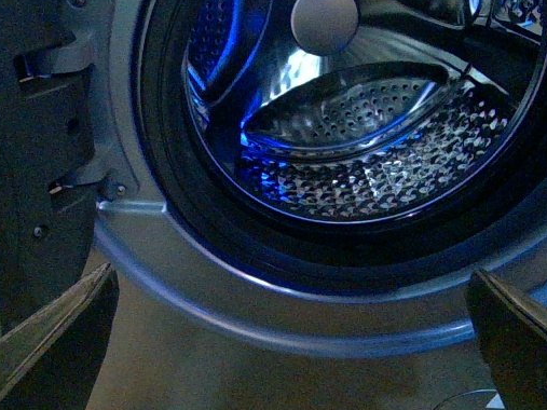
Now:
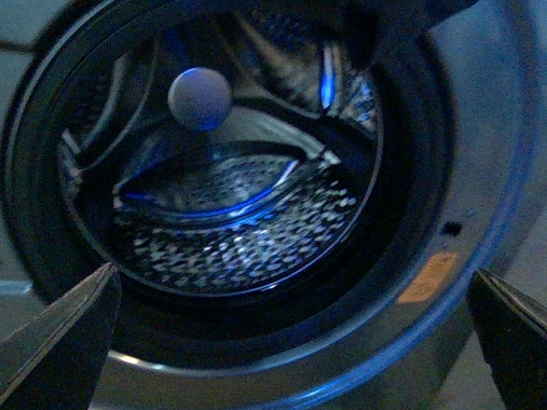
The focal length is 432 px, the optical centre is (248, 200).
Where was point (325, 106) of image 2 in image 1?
[471, 13]
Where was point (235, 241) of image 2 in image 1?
[365, 173]
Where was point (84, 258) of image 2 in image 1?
[215, 184]
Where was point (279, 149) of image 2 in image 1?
[414, 70]
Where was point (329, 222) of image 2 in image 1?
[474, 148]
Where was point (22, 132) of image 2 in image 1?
[148, 51]
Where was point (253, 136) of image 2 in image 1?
[383, 58]
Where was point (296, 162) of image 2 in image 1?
[433, 84]
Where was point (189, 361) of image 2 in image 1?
[319, 287]
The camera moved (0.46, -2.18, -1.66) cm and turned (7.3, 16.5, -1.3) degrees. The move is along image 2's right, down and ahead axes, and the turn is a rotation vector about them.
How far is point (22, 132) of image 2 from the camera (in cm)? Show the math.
In image 1: (148, 51)
Lens distortion: small
Corrected for the turn = (148, 51) rotated by (-7.3, -16.5, 1.3) degrees = (13, 93)
Disparity in y = 93 - 132 = -39 px
Pixels from centre = 93 - 200 = -107 px
Depth = (focal length × move down - pixels from centre × move ahead) / disparity = (432 × (-2.18) - (-107) × (-1.66)) / (-39) = (-941.76 - 177.62) / (-39) = -1119.38 / (-39) = 28.7 cm
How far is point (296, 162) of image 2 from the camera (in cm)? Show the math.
In image 1: (433, 84)
Lens distortion: small
Corrected for the turn = (433, 84) rotated by (-7.3, -16.5, 1.3) degrees = (298, 150)
Disparity in y = 150 - 162 = -12 px
Pixels from centre = 150 - 200 = -50 px
Depth = (focal length × move down - pixels from centre × move ahead) / disparity = (432 × (-2.18) - (-50) × (-1.66)) / (-12) = (-941.76 - 83) / (-12) = -1024.76 / (-12) = 85.4 cm
